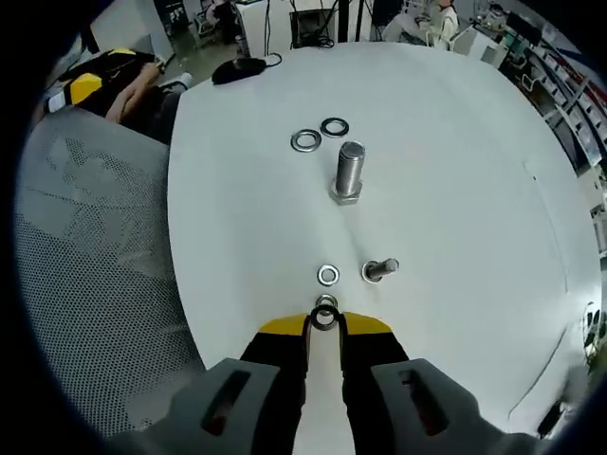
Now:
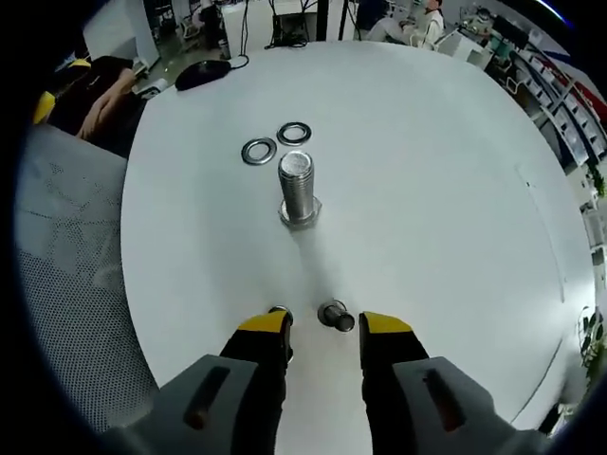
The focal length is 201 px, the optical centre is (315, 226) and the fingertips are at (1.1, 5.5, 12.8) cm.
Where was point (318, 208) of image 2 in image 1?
[359, 187]
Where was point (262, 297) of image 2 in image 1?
[312, 269]
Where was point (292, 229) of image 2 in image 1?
[340, 204]
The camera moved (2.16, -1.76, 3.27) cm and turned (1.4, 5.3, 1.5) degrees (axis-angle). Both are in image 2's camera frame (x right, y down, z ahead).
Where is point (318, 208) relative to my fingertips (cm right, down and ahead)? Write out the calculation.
In image 1: (359, 187)
Lens distortion: too large to triangulate
Depth ≈ 14.5 cm
Right of the camera = (x − centre x) × depth / focal length = (318 − 315) × 14.5 / 201 = 0.2 cm
Down from the camera = (y − centre y) × depth / focal length = (208 − 226) × 14.5 / 201 = -1.3 cm
From the fingertips = (right, down, depth) − fingertips = (0.2, -1.3, 14.5) − (1.1, 5.5, 12.8) = (-0.9, -6.8, 1.7) cm
Between the fingers? no
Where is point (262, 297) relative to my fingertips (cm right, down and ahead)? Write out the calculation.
In image 1: (312, 269)
Lens distortion: too large to triangulate
Depth ≈ 13.3 cm
Right of the camera ≈ -3.8 cm
Down from the camera ≈ 5.0 cm
From the fingertips = (right, down, depth) − fingertips = (-3.8, 5.0, 13.3) − (1.1, 5.5, 12.8) = (-4.9, -0.5, 0.5) cm
Between the fingers? maybe
